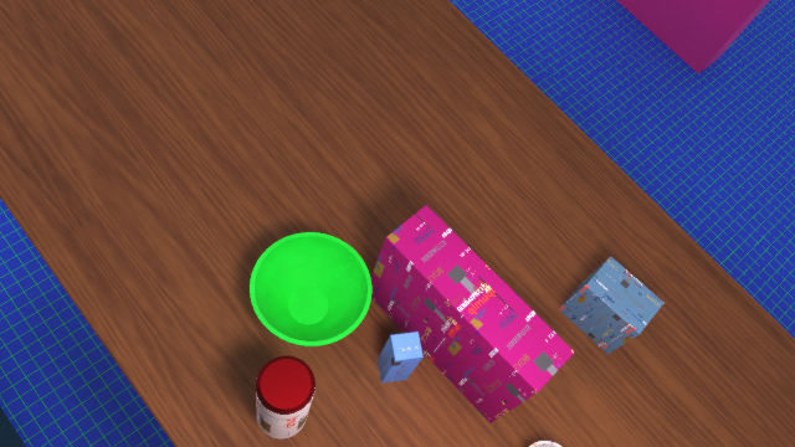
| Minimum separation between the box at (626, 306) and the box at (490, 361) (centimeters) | 11 |
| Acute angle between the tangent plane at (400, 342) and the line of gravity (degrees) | 89 |
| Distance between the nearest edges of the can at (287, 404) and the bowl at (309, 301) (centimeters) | 3 |
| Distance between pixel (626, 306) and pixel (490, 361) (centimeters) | 20 |
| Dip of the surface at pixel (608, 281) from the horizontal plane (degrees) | 0 |
